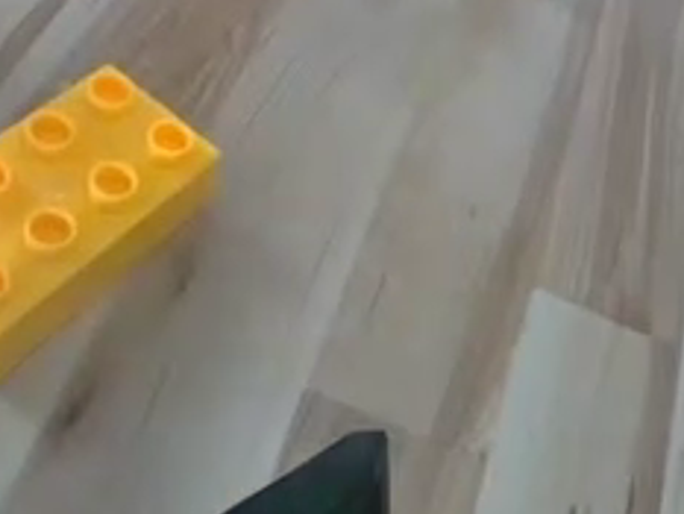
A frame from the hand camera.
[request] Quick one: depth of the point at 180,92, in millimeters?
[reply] 242 mm.
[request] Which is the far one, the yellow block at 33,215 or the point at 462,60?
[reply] The point at 462,60.
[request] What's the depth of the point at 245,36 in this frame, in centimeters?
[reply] 25.6 cm.
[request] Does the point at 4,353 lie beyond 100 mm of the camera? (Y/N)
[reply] Y.
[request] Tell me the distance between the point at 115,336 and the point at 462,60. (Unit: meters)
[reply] 0.127 m.
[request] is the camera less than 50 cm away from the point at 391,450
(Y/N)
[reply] Y.
